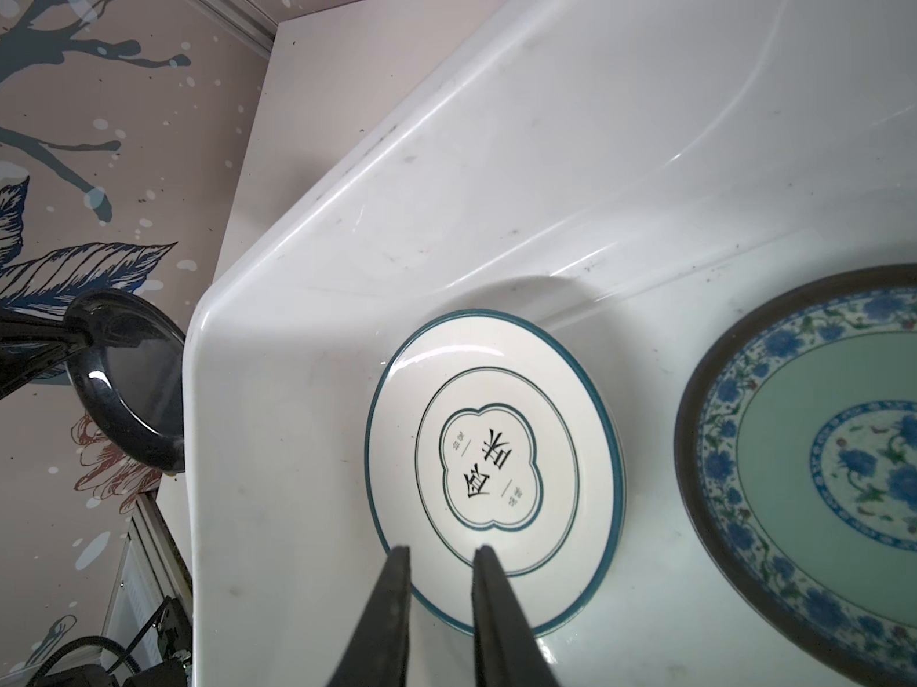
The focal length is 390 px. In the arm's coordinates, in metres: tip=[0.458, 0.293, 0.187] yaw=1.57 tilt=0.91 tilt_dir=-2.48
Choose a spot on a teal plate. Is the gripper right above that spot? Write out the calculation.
Teal plate: at (838, 428)
Going straight down, the gripper lands at: (599, 492)
Offset right in the image ≈ 0.094 m
Offset up in the image ≈ 0.029 m
Image right, in the arm's axes = (cos(yaw), sin(yaw)) = (cos(1.57), sin(1.57)) = (0.001, 1.000)
Image up, in the arm's axes = (-sin(yaw), cos(yaw)) = (-1.000, 0.001)
Move = offset right * image right + offset up * image up = 0.094 * (0.001, 1.000) + 0.029 * (-1.000, 0.001) = (-0.029, 0.094) m
New position = tip + move = (0.458, 0.293) + (-0.029, 0.094) = (0.429, 0.387) m
Length of the move = sqrt((-0.029)^2 + 0.094^2) = 0.098 m
Lined up (within 0.02 m)? 0.098 >= 0.02, so no
